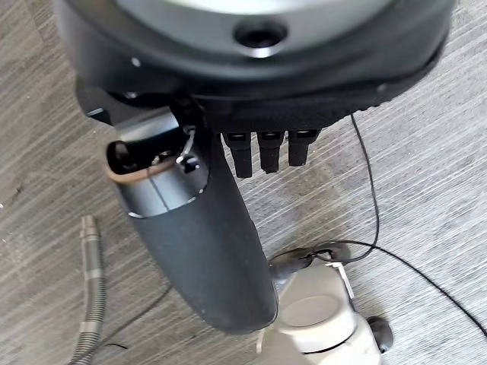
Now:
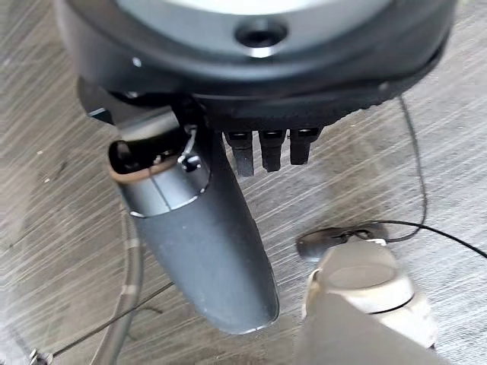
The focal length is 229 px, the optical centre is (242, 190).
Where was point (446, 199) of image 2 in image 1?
[399, 218]
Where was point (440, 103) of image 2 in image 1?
[389, 131]
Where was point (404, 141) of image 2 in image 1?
[360, 166]
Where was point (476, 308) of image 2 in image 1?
[434, 321]
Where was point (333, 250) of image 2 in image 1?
[294, 277]
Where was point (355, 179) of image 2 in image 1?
[319, 201]
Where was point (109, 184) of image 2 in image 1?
[70, 209]
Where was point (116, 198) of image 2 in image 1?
[76, 224]
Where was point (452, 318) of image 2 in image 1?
[413, 332]
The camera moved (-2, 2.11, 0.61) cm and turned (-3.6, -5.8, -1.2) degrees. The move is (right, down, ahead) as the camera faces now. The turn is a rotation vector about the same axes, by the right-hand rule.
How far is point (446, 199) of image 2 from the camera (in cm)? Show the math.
In image 1: (399, 218)
Lens distortion: small
Corrected for the turn = (399, 218) rotated by (3.6, 5.8, 1.2) degrees = (434, 209)
Disparity in x = 434 - 446 = -12 px
Pixels from centre = 434 - 242 = 192 px
Depth = (focal length * move right - pixels from centre * move ahead) / disparity = (229 * (-2) - 192 * 0.61) / (-12) = (-458 - 117.12) / (-12) = -575.12 / (-12) = 47.9 cm
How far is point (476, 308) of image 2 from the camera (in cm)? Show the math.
In image 1: (434, 321)
Lens distortion: too large to triangulate
Depth by eye ~ 46.5 cm
